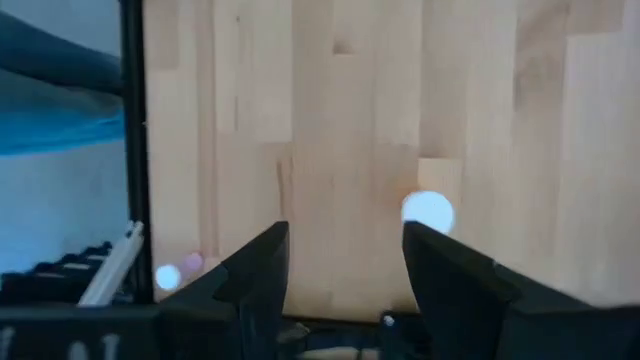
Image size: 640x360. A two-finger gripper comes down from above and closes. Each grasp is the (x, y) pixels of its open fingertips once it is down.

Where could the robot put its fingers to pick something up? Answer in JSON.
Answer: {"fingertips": [[171, 251], [192, 285]]}

